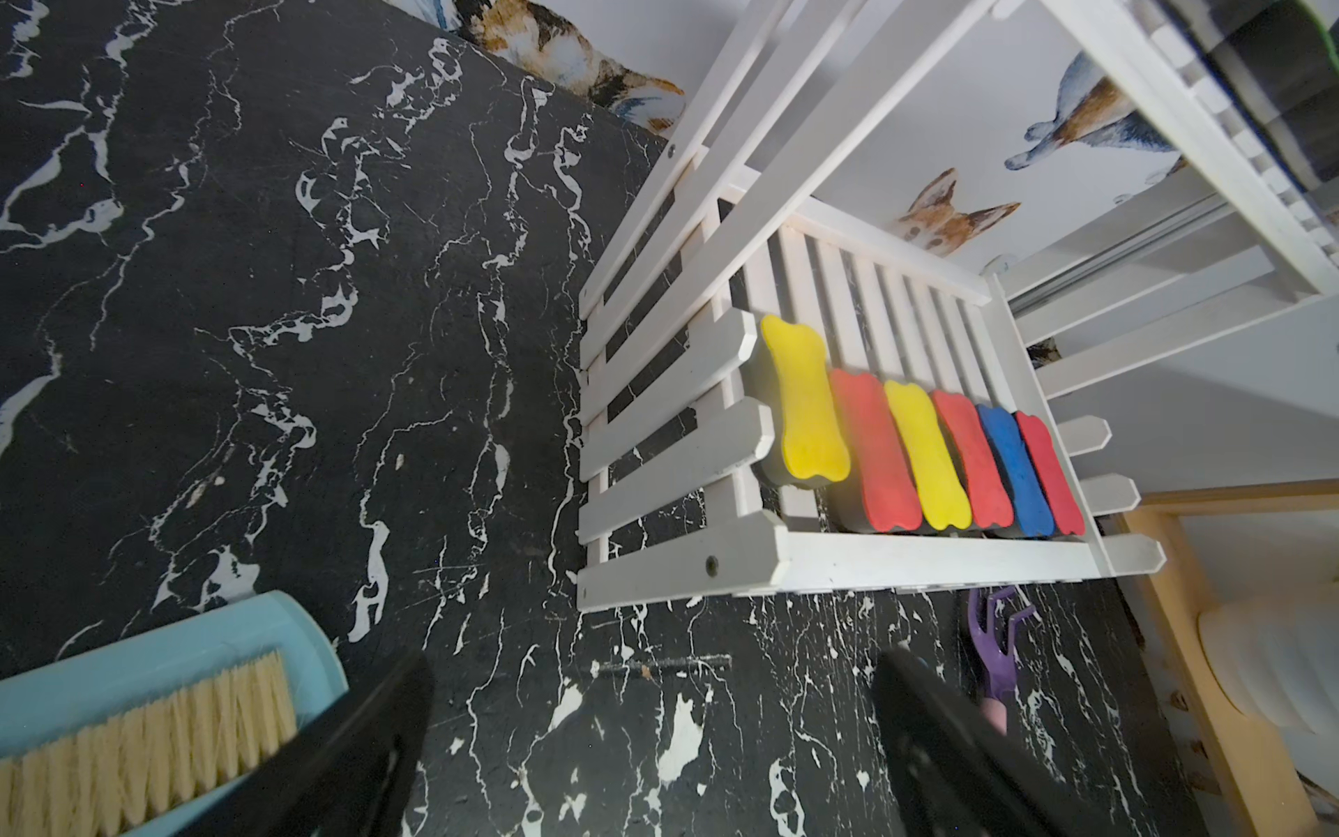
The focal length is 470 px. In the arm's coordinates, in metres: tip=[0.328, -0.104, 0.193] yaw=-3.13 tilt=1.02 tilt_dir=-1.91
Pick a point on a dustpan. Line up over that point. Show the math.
Dustpan: at (123, 667)
Where the gripper would land: (482, 663)
Gap right in the image ≈ -0.134 m
Gap up in the image ≈ 0.000 m
Image right, in the arm's axes = (cos(yaw), sin(yaw)) = (cos(-3.13), sin(-3.13)) = (-1.000, -0.012)
Image up, in the arm's axes = (-sin(yaw), cos(yaw)) = (0.012, -1.000)
Move = gap right × image right + gap up × image up = -0.134 × (-1.000, -0.012) + 0.000 × (0.012, -1.000) = (0.134, 0.002) m
Target = tip + move = (0.328, -0.104) + (0.134, 0.002) = (0.462, -0.102) m
Distance to move = √(0.134² + 0.002²) = 0.134 m
Lined up before moving (within 0.02 m)? 0.134 ≥ 0.02, so no
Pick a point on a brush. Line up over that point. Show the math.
Brush: at (109, 777)
Where the gripper would land: (482, 663)
Gap right in the image ≈ -0.124 m
Gap up in the image ≈ -0.033 m
Image right, in the arm's axes = (cos(yaw), sin(yaw)) = (cos(-3.13), sin(-3.13)) = (-1.000, -0.012)
Image up, in the arm's axes = (-sin(yaw), cos(yaw)) = (0.012, -1.000)
Move = gap right × image right + gap up × image up = -0.124 × (-1.000, -0.012) + (-0.033) × (0.012, -1.000) = (0.124, 0.034) m
Target = tip + move = (0.328, -0.104) + (0.124, 0.034) = (0.452, -0.070) m
Distance to move = √(0.124² + 0.034²) = 0.129 m
Lined up before moving (within 0.02 m)? 0.129 ≥ 0.02, so no
